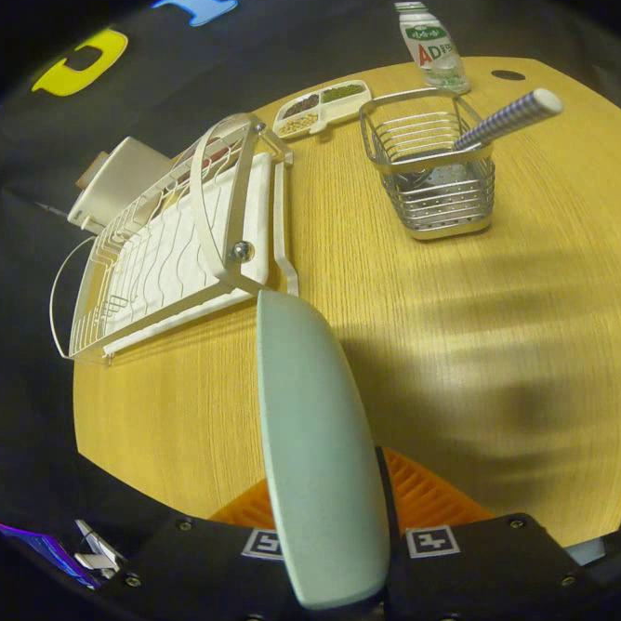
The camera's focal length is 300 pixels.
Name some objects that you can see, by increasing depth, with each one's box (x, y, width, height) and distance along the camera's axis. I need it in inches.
white divided tray: [273, 80, 99, 59]; 12.4 in
white dish rack: [50, 114, 247, 249]; 12.8 in
white divided tray: [103, 152, 168, 204]; 13.8 in

